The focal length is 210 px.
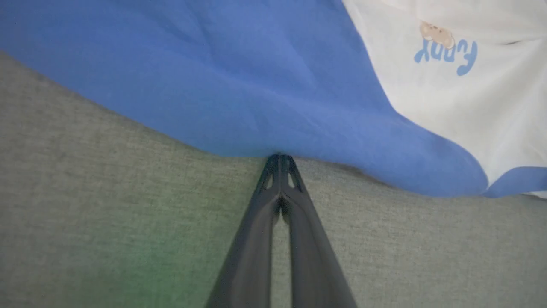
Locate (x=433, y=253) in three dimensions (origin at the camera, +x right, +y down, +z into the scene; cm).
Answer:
(10.5, 7.0, 13.3)

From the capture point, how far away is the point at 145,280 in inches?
3.42

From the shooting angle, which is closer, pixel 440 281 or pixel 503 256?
pixel 440 281

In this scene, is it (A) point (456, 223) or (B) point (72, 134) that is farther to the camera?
(A) point (456, 223)

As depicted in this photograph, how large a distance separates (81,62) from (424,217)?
8.08 inches

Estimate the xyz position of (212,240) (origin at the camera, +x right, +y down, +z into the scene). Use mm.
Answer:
(-28, 44, 97)

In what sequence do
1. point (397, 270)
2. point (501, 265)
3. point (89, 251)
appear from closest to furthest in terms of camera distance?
point (89, 251)
point (397, 270)
point (501, 265)

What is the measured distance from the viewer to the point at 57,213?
8.0cm

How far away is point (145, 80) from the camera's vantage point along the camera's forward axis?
9.4 centimetres

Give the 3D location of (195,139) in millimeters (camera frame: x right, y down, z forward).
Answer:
(-37, -3, 102)

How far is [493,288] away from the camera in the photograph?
5.70 inches

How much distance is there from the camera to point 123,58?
9.1cm

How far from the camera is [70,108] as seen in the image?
8.7 centimetres

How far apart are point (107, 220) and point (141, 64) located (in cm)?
6.9

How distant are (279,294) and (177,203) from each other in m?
0.066

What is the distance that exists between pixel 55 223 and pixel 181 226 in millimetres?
48

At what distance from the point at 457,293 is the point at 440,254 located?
3.1cm

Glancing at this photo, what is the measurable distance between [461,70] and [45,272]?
246 millimetres

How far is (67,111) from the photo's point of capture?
0.284 ft

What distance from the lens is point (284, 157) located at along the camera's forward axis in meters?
0.106

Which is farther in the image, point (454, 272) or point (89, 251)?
point (454, 272)

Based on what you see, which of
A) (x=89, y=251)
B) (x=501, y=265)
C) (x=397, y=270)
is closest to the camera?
(x=89, y=251)

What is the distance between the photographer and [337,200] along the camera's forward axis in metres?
0.118
